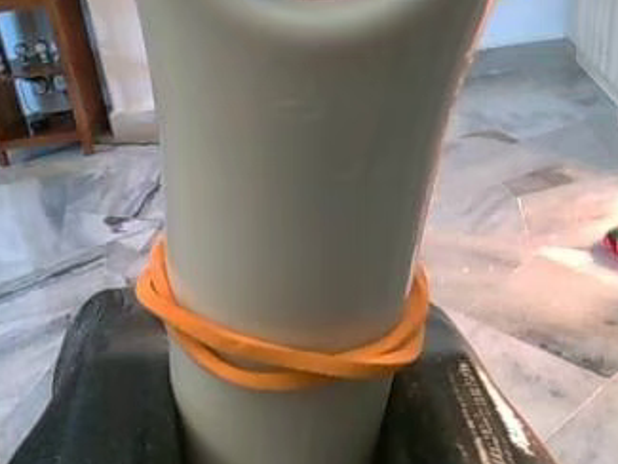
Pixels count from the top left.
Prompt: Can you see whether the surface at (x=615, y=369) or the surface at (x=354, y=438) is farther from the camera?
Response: surface at (x=615, y=369)

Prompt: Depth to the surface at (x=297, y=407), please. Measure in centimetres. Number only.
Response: 6.3

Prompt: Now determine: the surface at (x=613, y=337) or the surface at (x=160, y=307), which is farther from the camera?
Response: surface at (x=613, y=337)

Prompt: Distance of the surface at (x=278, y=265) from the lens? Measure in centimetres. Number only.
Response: 5.8

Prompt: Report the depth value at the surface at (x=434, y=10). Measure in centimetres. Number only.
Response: 6.8

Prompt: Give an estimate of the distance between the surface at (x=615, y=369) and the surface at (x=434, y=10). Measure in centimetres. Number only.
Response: 138.8

